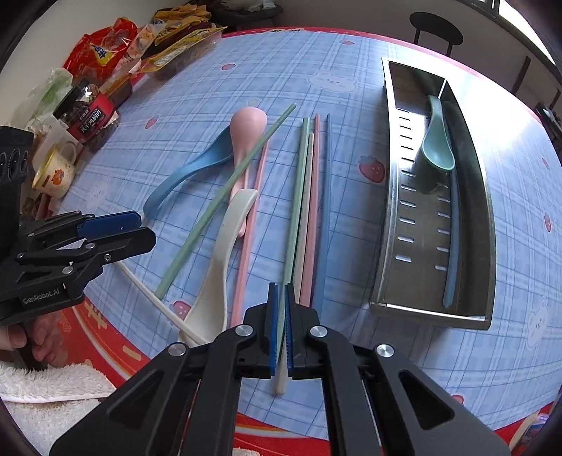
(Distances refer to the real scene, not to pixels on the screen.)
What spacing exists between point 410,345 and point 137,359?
243 millimetres

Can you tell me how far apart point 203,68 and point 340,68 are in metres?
0.251

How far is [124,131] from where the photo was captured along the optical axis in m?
0.281

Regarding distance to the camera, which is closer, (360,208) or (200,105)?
(360,208)

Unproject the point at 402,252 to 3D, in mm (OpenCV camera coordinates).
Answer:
(95, 15, 148)

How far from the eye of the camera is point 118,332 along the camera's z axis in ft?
0.539

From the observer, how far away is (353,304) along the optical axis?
0.143 m

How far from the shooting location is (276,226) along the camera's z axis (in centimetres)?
17.3

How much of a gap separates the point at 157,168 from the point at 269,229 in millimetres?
166

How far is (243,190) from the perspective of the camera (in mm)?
169

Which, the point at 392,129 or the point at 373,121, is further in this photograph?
the point at 373,121

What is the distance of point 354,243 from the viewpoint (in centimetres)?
15.8

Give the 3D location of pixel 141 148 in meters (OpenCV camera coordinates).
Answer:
(-0.198, -0.122, 0.247)

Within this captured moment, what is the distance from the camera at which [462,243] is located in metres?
0.136

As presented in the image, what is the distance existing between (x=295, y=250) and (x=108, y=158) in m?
0.348

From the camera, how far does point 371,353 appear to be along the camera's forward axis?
0.067 metres

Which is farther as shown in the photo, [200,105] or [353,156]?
[200,105]

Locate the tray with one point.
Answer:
(471, 218)
